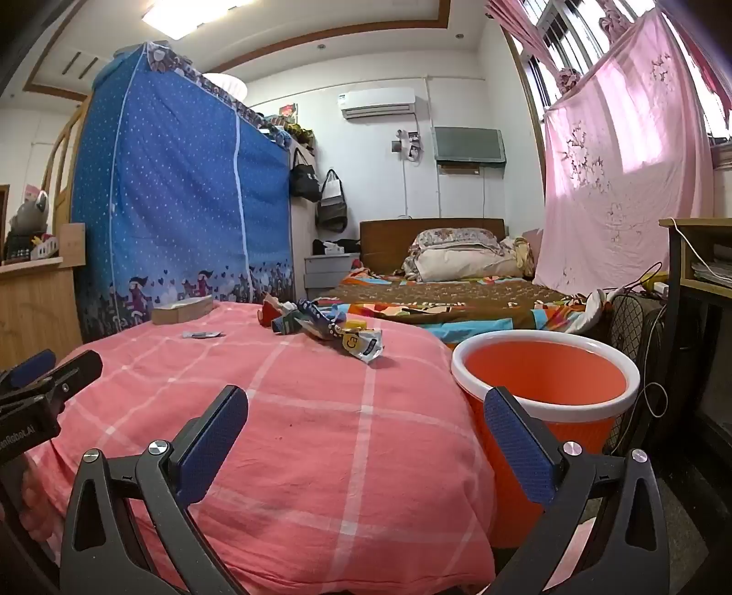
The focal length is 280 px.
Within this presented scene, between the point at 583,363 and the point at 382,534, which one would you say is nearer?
the point at 382,534

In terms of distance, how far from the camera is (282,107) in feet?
8.574

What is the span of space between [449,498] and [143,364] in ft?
1.215

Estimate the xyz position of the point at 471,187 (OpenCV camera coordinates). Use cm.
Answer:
(107.4, -115.9, 246.1)

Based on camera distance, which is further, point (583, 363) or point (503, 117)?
point (503, 117)

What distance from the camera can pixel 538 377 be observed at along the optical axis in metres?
0.405

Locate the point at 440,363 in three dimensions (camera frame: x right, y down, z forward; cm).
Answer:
(9.6, 7.1, 33.2)

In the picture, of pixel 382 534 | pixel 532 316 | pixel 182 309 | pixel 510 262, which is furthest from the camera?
pixel 510 262

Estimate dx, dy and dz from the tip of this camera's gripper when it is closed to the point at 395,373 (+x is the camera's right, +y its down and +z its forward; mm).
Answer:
(31, 31, 144)

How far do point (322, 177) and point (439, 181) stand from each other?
46.87 inches

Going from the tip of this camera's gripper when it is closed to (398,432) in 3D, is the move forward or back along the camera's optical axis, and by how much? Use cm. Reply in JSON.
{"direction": "forward", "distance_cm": 6.8}

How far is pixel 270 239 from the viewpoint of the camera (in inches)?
65.62

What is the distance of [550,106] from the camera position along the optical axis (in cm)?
119.6

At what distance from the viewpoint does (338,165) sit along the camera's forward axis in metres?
2.657

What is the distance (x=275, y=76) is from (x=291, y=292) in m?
2.928

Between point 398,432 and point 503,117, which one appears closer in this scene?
point 398,432

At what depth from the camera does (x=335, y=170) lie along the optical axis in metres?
2.668

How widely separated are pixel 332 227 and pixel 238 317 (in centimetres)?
237.9

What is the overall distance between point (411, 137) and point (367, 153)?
0.487m

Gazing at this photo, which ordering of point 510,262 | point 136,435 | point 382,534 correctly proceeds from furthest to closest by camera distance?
point 510,262 → point 136,435 → point 382,534

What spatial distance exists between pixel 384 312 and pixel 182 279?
79.4cm

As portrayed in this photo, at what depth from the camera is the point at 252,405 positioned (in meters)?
0.216

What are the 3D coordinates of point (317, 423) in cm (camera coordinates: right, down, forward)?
(-3.4, 9.0, 20.2)

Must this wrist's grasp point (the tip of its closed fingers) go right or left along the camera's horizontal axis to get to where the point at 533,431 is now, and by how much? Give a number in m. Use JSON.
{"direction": "right", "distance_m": 0.055}

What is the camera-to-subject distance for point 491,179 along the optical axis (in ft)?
7.881

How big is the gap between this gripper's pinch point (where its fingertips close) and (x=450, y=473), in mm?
114

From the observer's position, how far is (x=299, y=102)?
2.583m
